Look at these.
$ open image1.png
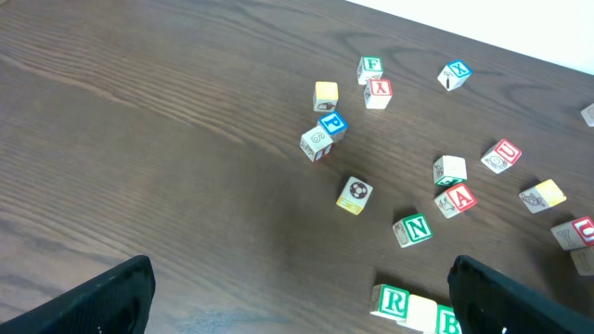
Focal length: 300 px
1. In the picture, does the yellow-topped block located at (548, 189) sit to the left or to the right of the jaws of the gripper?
right
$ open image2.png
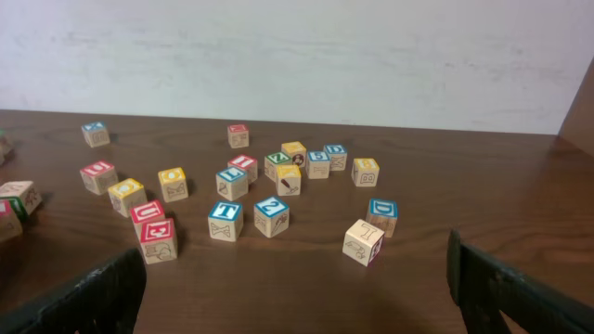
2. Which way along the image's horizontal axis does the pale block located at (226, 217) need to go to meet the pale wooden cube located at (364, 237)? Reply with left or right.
right
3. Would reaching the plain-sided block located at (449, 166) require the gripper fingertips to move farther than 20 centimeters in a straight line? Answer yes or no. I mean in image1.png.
yes
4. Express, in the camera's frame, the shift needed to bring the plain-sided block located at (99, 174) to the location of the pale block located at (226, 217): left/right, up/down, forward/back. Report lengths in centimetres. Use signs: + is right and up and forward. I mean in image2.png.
17.3, -4.3, -5.9
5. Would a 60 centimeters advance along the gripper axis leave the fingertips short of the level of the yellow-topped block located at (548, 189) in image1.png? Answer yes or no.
no
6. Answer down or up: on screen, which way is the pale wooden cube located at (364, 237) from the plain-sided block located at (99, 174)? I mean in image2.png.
down
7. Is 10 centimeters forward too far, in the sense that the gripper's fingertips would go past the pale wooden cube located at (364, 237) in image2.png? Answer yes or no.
no
